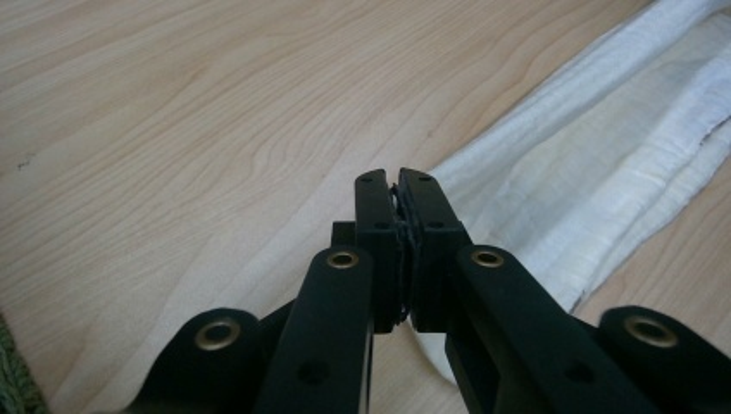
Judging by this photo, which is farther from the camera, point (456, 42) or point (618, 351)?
point (456, 42)

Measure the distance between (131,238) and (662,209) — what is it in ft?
0.832

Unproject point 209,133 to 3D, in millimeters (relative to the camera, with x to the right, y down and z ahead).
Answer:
(-83, -39, 199)

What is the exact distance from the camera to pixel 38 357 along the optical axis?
0.480 feet

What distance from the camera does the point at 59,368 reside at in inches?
5.70

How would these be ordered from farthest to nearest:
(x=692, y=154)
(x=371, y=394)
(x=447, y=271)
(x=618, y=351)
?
(x=692, y=154) → (x=371, y=394) → (x=447, y=271) → (x=618, y=351)

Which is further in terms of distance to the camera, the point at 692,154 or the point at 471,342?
the point at 692,154

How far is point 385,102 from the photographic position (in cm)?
21.2

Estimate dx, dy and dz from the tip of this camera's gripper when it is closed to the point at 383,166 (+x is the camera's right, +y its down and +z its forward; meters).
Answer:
(-0.001, -0.023, 0.080)

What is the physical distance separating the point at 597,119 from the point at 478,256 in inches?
6.99

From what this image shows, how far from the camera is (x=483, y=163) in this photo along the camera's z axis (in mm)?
187

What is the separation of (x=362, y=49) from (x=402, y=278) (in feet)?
0.599

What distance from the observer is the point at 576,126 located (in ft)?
0.669

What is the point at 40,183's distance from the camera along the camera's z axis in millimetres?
182

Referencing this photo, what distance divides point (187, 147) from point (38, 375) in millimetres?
113

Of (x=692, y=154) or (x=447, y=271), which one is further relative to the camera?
(x=692, y=154)

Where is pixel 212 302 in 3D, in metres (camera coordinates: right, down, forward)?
(-0.065, 0.040, 0.158)

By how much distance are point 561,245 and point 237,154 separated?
0.537 ft

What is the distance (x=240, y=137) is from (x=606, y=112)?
0.664 ft

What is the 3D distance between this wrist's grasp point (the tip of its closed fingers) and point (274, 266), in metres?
0.078

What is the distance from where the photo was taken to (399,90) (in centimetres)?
21.6

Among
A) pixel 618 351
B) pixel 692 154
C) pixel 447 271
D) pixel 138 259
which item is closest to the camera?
pixel 618 351

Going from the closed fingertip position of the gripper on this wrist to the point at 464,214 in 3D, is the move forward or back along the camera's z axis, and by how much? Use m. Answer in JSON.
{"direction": "forward", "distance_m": 0.066}

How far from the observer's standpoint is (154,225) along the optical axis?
0.174 metres

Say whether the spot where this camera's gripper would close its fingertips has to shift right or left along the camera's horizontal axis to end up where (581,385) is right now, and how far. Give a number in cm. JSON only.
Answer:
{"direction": "right", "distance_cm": 1.8}

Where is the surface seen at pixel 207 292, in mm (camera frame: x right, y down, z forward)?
(-68, 36, 160)

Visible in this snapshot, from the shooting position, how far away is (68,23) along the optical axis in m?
0.235
